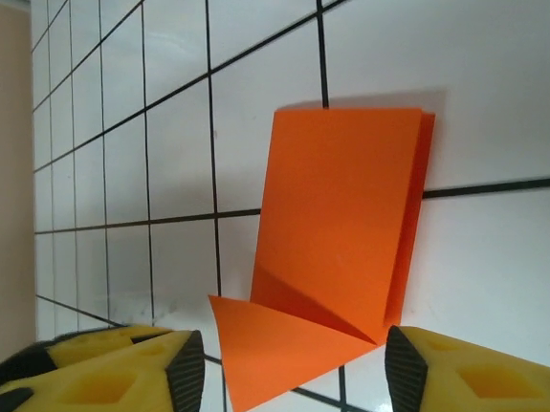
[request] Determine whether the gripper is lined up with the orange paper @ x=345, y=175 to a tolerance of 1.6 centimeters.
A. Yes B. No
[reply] B. No
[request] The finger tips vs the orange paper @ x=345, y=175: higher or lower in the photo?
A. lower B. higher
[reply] A. lower
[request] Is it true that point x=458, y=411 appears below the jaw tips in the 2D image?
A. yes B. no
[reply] A. yes
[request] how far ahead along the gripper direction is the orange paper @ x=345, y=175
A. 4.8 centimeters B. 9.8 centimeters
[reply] B. 9.8 centimeters
